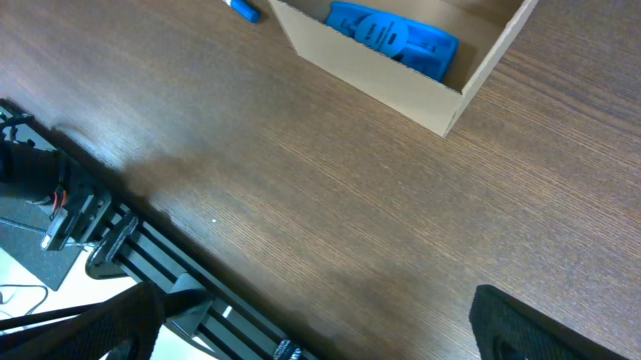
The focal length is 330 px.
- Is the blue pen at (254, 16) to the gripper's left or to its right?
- That's left.
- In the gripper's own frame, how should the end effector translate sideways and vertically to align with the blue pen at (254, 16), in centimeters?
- It's 7.9 centimeters left and 8.8 centimeters up in the gripper's frame.
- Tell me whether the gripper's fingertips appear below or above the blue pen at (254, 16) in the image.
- In the image, the gripper's fingertips are below the blue pen at (254, 16).
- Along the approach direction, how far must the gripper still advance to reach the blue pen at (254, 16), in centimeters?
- Close to 36.7 centimeters.
